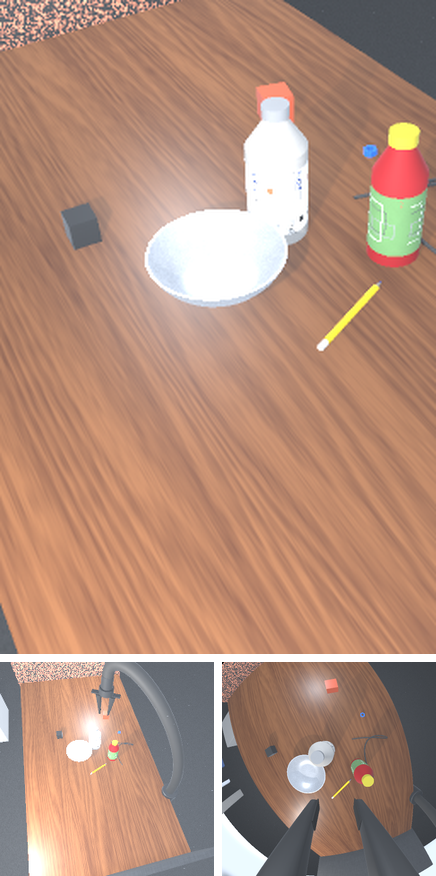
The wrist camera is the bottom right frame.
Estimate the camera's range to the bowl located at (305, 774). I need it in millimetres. Roughly 409 mm.
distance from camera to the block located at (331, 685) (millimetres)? Roughly 269 mm.
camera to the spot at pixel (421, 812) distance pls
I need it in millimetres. Roughly 1317 mm.
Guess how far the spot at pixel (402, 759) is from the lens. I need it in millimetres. Roughly 354 mm.
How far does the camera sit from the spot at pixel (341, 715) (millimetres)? Roughly 335 mm.
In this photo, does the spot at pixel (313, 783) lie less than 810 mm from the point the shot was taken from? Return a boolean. True
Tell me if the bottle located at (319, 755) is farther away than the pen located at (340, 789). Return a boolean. False
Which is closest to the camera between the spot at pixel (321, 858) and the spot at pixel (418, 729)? The spot at pixel (321, 858).
